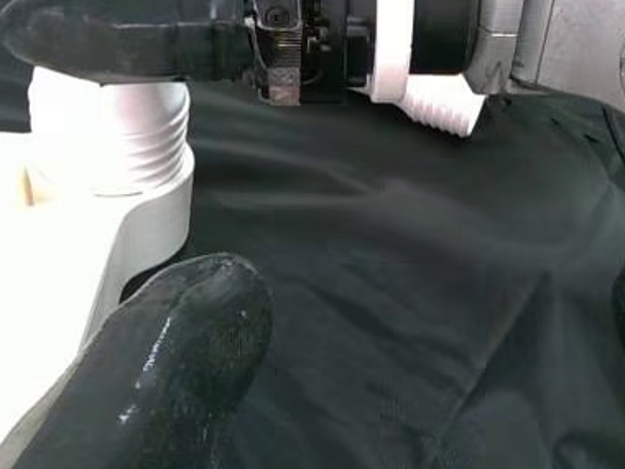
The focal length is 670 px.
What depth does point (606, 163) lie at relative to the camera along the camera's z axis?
1.392 ft

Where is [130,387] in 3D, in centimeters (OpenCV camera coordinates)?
(-1.7, 1.4, 6.6)

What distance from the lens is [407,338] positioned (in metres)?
0.282

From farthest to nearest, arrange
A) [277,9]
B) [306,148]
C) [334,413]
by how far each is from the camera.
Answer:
[306,148], [334,413], [277,9]

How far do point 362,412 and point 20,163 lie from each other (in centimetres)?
17.2

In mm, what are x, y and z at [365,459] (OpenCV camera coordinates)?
(19, 78, 232)

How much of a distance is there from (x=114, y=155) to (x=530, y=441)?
0.615 ft

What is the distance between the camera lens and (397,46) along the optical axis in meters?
0.191

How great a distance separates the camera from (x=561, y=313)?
30.6 centimetres

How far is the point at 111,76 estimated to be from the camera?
19.6 centimetres

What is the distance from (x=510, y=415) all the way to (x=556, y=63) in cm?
13.7

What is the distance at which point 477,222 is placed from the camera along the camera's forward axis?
1.162 ft

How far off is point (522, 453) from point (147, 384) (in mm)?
210

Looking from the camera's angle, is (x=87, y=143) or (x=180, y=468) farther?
(x=87, y=143)

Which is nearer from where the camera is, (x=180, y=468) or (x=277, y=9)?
(x=180, y=468)

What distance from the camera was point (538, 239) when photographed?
1.151ft

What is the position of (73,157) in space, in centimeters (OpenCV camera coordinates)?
(-8.6, -2.8, 25.6)

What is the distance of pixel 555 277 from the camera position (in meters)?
0.326

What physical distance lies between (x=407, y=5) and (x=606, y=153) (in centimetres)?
30.3

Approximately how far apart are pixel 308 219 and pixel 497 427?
13.9cm

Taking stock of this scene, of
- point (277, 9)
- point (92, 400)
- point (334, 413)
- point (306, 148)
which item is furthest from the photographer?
point (306, 148)

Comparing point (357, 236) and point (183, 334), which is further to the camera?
point (357, 236)

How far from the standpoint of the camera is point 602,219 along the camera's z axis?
0.374 meters
